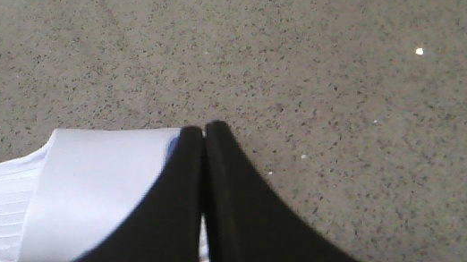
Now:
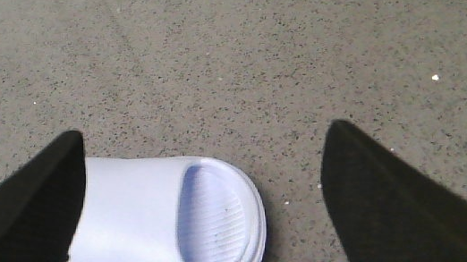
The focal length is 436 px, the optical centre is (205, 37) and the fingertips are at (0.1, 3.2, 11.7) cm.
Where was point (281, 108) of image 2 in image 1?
[266, 81]
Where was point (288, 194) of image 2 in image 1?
[272, 164]
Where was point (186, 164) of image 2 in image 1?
[170, 135]
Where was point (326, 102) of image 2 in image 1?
[311, 75]
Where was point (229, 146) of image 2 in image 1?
[214, 118]
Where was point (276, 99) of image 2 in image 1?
[262, 73]
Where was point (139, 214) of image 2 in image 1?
[122, 183]
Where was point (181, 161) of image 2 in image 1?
[165, 132]
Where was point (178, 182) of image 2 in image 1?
[162, 153]
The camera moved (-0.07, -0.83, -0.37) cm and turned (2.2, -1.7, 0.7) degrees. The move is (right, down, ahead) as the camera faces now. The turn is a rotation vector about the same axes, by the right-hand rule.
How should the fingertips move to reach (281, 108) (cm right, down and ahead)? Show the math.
Match in image 1: (266, 81)
Lens distortion: small, but the parallax is too slight for a reliable depth
Depth by eye ≈ 34.7 cm
Right of the camera = (x − centre x) × depth ÷ focal length = (281 − 205) × 34.7 ÷ 436 = 6.0 cm
Down from the camera = (y − centre y) × depth ÷ focal length = (108 − 37) × 34.7 ÷ 436 = 5.7 cm
From the fingertips = (right, down, depth) − fingertips = (6.0, 5.7, 34.7) − (0.1, 3.2, 11.7) = (5.9, 2.5, 23.0) cm
Is that point where the fingertips would close? no
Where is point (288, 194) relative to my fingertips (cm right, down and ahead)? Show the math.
Match in image 1: (272, 164)
Lens distortion: small, but the parallax is too slight for a reliable depth
Depth by eye ≈ 29.1 cm
Right of the camera = (x − centre x) × depth ÷ focal length = (288 − 205) × 29.1 ÷ 436 = 5.5 cm
Down from the camera = (y − centre y) × depth ÷ focal length = (194 − 37) × 29.1 ÷ 436 = 10.5 cm
From the fingertips = (right, down, depth) − fingertips = (5.5, 10.5, 29.1) − (0.1, 3.2, 11.7) = (5.4, 7.3, 17.4) cm
Is that point where the fingertips would close? no
